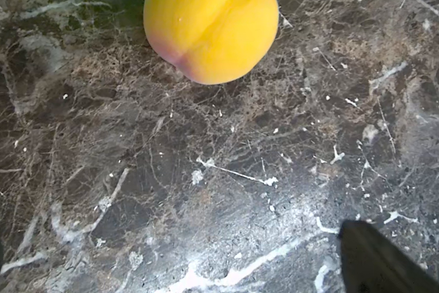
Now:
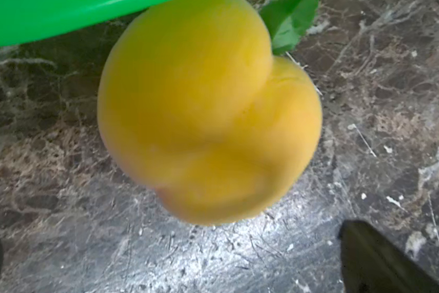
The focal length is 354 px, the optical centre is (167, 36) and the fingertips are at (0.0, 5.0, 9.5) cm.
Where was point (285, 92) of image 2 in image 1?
out of view
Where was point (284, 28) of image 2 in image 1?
out of view
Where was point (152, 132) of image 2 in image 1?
[176, 12]
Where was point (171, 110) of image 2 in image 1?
out of view
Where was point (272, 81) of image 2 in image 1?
out of view
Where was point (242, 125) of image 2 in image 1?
[229, 6]
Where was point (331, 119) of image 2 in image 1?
[300, 43]
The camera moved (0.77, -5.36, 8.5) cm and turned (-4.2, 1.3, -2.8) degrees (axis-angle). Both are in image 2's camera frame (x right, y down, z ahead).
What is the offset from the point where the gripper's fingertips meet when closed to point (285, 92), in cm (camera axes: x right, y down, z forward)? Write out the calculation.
In image 1: out of view, so can't triangulate
Depth by eye ≈ 11.3 cm
Right of the camera = (x − centre x) × depth ÷ focal length = (285 − 167) × 11.3 ÷ 354 = 3.8 cm
Down from the camera = (y − centre y) × depth ÷ focal length = (92 − 36) × 11.3 ÷ 354 = 1.8 cm
From the fingertips = (right, down, depth) − fingertips = (3.8, 1.8, 11.3) − (0.0, 5.0, 9.5) = (3.8, -3.2, 1.8) cm
If I closed now, would that point be between the fingertips? no
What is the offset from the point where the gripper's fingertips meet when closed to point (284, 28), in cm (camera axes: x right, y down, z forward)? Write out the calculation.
In image 1: out of view, so can't triangulate
Depth by eye ≈ 13.3 cm
Right of the camera = (x − centre x) × depth ÷ focal length = (284 − 167) × 13.3 ÷ 354 = 4.4 cm
Down from the camera = (y − centre y) × depth ÷ focal length = (28 − 36) × 13.3 ÷ 354 = -0.3 cm
From the fingertips = (right, down, depth) − fingertips = (4.4, -0.3, 13.3) − (0.0, 5.0, 9.5) = (4.4, -5.3, 3.8) cm
If I closed now, would that point be between the fingertips? no
